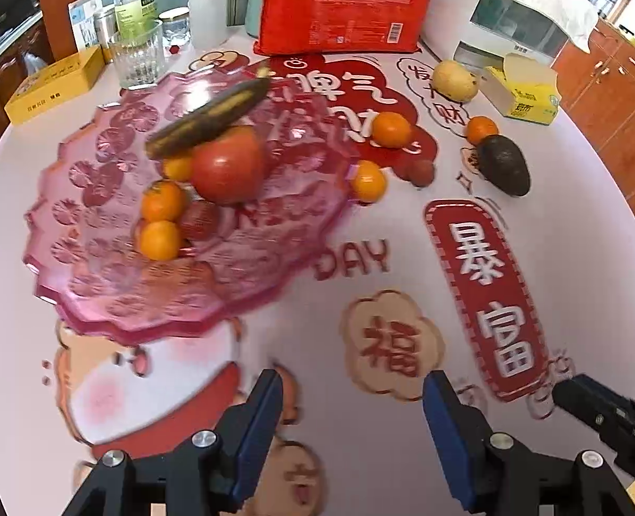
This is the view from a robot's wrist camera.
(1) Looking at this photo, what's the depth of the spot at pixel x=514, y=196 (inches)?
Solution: It's 13.5 in away.
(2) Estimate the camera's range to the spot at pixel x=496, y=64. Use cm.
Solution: It's 44.0 cm away.
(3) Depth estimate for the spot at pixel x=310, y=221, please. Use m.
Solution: It's 0.218 m away.
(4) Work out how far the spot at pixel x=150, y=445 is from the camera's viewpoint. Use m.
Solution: 0.182 m, roughly.
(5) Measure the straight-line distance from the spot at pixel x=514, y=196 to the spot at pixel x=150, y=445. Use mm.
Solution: Best guess: 452 mm.
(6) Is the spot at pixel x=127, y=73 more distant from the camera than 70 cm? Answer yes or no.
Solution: no
